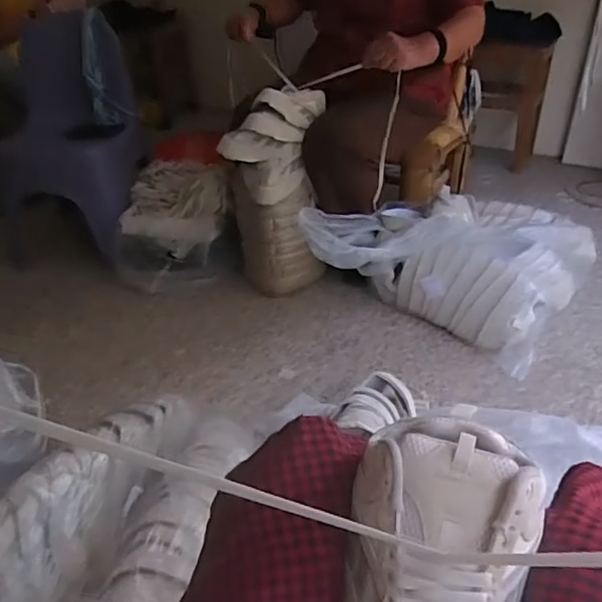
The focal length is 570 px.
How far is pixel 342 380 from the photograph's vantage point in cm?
115.2

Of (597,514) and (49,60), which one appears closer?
(597,514)

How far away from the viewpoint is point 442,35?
1.176 m

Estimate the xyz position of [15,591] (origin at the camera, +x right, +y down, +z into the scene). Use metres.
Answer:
(-0.344, 0.350, 0.682)

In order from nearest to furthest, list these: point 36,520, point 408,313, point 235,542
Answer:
1. point 235,542
2. point 36,520
3. point 408,313

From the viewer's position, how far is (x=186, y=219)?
1.406 m

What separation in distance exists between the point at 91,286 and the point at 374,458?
1.186 meters

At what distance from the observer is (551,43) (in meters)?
1.774

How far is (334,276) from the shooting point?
1448 mm

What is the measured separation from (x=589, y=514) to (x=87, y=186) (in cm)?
137.4

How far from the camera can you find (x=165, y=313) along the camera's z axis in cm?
136.2

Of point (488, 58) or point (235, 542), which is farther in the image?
point (488, 58)

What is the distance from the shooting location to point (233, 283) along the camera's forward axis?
1360mm

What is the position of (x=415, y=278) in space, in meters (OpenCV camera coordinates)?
(0.252, -0.050, 1.243)

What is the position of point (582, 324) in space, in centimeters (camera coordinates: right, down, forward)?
(62.3, 5.2, 125.5)

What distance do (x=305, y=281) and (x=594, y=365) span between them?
25.89 inches

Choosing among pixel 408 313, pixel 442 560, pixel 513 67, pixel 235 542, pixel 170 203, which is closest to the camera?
pixel 442 560

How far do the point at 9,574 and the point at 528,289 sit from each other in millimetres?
1007

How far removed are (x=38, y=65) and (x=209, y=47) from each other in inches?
45.02

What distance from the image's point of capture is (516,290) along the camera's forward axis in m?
1.157

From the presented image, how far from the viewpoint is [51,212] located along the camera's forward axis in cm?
153.5

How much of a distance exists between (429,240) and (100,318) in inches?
30.45

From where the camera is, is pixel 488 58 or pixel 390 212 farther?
pixel 488 58
